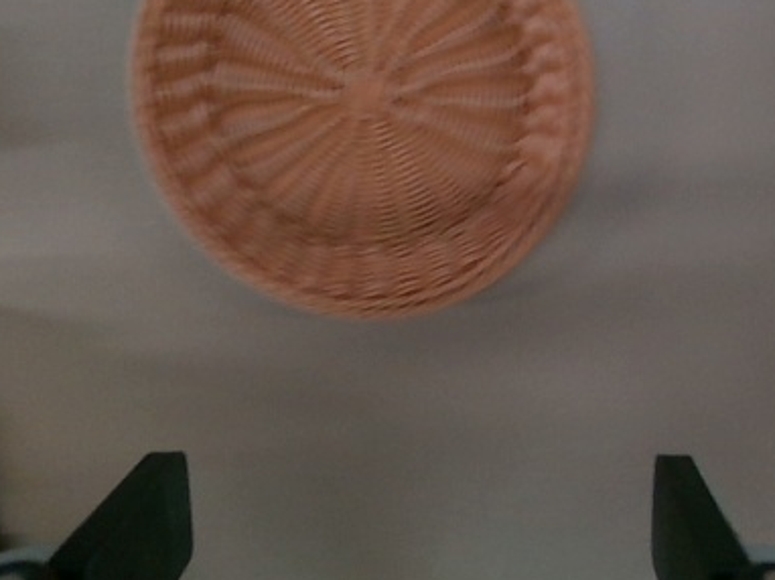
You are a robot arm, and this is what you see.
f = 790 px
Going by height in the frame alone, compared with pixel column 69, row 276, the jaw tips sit lower.
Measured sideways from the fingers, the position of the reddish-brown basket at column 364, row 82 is 69mm to the left.
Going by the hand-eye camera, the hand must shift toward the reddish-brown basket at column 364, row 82 up.
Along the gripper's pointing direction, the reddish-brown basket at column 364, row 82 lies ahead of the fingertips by 395mm.
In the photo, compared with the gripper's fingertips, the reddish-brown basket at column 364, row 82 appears higher.
